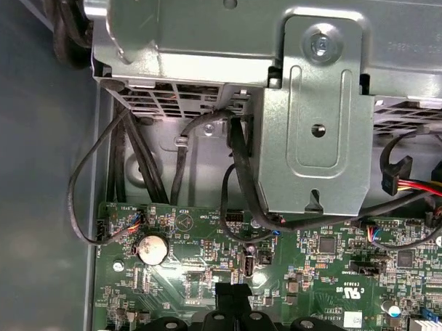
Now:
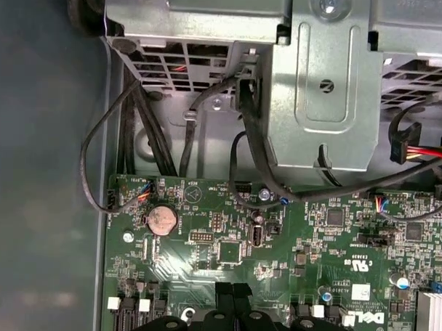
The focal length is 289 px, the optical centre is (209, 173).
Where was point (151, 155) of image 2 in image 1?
[142, 181]
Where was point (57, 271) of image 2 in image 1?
[44, 313]
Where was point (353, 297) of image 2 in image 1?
[345, 325]
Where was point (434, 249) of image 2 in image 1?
[425, 276]
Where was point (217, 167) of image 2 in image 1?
[209, 192]
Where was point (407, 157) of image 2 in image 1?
[398, 189]
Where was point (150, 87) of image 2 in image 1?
[141, 114]
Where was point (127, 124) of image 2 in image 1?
[117, 150]
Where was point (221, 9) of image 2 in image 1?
[211, 50]
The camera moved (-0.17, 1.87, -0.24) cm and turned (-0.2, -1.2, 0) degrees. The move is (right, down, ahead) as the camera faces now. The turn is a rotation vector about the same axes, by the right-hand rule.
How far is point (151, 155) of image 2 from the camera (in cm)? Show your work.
Same point in image 1: (142, 181)
Lens distortion: small
Corrected for the turn = (142, 181) rotated by (0.2, 1.2, 0) degrees = (148, 180)
Parallax in y = 180 − 155 = 25 px
Pixels from centre = 180 − 173 = 7 px
Depth = (focal length × move down − pixels from centre × move ahead) / parallax = (289 × 1.87 − 7 × (-0.24)) / 25 = (540.43 − (-1.68)) / 25 = 542.11 / 25 = 21.7 cm
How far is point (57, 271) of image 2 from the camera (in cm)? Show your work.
Same point in image 1: (44, 313)
Lens distortion: small
Corrected for the turn = (44, 313) rotated by (0.2, 1.2, 0) degrees = (52, 310)
Parallax in y = 310 − 271 = 39 px
Pixels from centre = 310 − 173 = 137 px
Depth = (focal length × move down − pixels from centre × move ahead) / parallax = (289 × 1.87 − 137 × (-0.24)) / 39 = (540.43 − (-32.88)) / 39 = 573.31 / 39 = 14.7 cm
